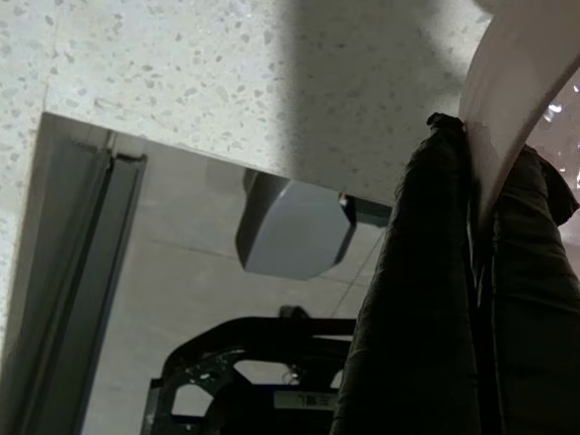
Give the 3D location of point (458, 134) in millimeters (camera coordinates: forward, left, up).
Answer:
(134, -36, 18)

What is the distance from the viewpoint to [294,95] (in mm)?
250

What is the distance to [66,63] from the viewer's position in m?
0.242

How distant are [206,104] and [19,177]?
0.083 m

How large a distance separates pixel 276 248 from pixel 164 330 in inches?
27.35

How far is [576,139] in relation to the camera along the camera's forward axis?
0.512 ft

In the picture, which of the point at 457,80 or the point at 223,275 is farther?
the point at 223,275

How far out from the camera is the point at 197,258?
1.571 meters

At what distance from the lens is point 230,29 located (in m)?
0.231

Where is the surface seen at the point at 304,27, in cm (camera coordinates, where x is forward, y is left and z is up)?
(23.0, -0.6, 6.8)

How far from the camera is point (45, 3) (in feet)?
0.739

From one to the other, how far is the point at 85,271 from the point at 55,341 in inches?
5.75

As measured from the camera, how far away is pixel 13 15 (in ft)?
0.750

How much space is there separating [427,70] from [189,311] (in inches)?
60.17

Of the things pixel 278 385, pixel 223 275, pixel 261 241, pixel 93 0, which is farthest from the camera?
pixel 223 275

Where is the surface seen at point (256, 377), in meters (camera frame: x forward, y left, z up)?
(0.332, 0.014, -0.079)

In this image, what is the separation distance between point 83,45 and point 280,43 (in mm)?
67

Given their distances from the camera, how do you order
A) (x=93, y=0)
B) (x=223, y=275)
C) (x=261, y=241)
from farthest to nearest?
(x=223, y=275)
(x=261, y=241)
(x=93, y=0)

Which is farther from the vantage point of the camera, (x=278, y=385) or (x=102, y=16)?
(x=278, y=385)

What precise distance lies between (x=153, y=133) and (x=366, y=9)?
0.096 m

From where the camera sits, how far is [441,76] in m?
0.244

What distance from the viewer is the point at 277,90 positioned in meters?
0.248

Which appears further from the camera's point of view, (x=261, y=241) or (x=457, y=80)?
(x=261, y=241)
